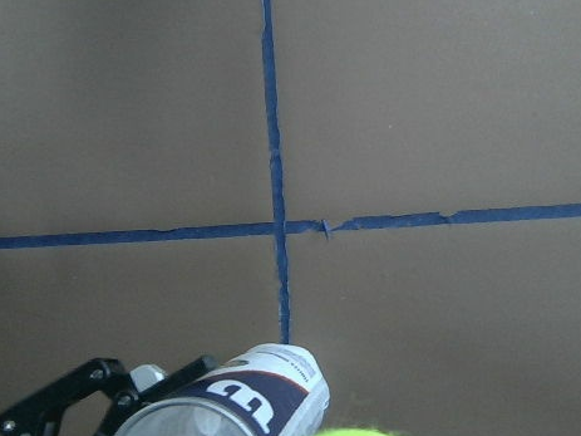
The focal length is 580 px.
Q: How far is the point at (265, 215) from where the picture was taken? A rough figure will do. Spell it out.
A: Forty-seven centimetres.
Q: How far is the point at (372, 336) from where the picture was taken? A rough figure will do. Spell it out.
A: Forty-five centimetres.
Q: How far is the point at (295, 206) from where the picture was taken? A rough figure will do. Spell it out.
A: Forty-six centimetres.
